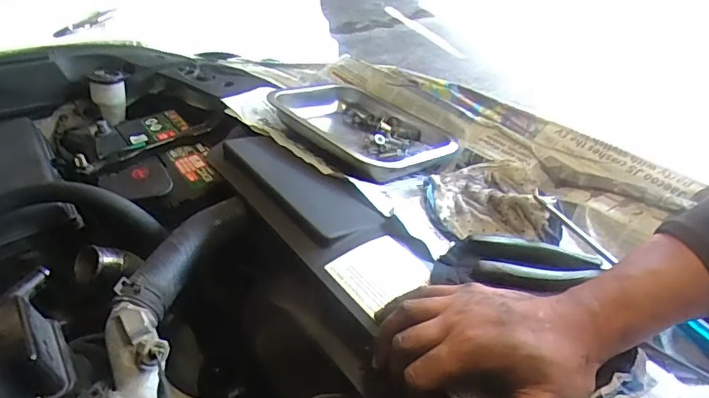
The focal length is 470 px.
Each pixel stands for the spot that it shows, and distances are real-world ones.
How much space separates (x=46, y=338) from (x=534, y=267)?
1.444 feet

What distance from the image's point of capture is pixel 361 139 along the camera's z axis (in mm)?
705

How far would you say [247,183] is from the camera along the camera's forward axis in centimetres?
56.5

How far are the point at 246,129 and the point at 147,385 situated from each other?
0.41m

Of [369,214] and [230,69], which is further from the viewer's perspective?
[230,69]

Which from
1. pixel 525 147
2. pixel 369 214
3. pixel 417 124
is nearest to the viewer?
pixel 369 214

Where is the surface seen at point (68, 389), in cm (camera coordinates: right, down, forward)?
(-24.2, 16.1, 40.0)

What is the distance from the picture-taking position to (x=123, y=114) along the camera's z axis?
34.24 inches

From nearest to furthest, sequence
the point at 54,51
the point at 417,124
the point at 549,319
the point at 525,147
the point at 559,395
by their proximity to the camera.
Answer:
1. the point at 559,395
2. the point at 549,319
3. the point at 525,147
4. the point at 417,124
5. the point at 54,51

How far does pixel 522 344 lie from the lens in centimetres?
31.5

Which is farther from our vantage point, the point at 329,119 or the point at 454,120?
the point at 329,119

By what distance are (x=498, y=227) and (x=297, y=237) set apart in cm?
21.6

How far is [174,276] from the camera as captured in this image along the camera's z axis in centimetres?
49.9

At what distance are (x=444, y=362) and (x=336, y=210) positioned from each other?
0.739 feet

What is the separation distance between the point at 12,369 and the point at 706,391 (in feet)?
1.82

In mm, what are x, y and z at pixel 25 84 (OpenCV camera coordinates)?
(-543, -189, 782)

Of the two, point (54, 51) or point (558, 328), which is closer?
point (558, 328)

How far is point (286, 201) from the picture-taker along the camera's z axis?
0.53 metres

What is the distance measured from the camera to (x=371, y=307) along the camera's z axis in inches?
16.24

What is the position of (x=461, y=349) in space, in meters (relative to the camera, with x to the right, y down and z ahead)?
(0.073, 0.102, 0.322)

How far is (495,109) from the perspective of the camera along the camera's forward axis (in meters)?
0.67

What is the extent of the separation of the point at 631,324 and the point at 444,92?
0.46m

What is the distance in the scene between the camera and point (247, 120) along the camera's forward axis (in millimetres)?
697
